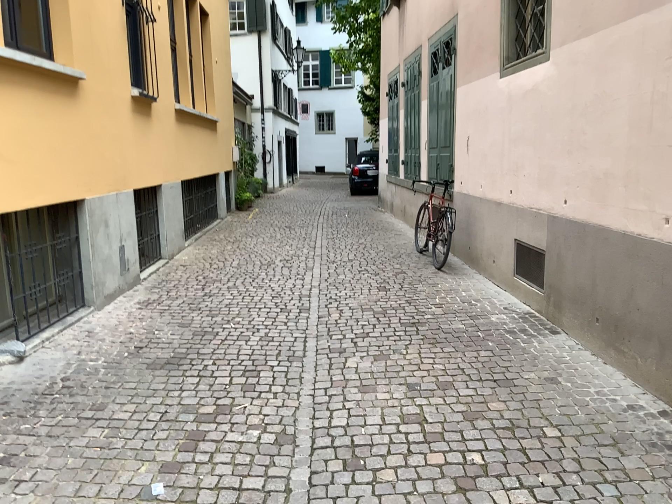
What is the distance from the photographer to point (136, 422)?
3.08 m

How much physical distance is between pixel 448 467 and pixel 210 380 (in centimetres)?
170

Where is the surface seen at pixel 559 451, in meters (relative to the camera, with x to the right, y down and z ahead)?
(1.11, 0.97, 2.71)

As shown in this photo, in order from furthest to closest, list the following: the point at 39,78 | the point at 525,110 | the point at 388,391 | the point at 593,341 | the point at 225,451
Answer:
1. the point at 525,110
2. the point at 39,78
3. the point at 593,341
4. the point at 388,391
5. the point at 225,451

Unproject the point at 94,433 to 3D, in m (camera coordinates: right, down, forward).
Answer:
(-1.25, 0.96, 2.96)

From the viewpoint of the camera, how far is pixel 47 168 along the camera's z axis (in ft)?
14.3

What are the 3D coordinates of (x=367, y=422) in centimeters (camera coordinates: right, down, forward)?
(21, 94, 309)

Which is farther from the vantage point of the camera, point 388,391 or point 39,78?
point 39,78

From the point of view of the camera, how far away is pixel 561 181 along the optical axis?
4.30m

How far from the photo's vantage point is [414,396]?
3383mm

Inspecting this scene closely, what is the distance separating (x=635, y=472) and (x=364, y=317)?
106 inches

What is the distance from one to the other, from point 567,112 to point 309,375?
2.71 m

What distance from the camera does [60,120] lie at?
448 cm

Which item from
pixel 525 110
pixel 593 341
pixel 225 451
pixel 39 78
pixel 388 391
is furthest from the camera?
pixel 525 110

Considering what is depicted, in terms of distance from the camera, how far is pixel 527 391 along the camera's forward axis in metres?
3.37

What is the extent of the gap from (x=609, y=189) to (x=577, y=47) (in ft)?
3.70

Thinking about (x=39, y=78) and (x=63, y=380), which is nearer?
(x=63, y=380)

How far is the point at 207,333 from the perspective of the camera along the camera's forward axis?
4.59m

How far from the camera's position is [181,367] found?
3867 millimetres

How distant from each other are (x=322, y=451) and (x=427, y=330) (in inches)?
76.3

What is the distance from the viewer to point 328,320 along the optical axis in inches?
194

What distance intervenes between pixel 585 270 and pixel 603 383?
0.88 metres
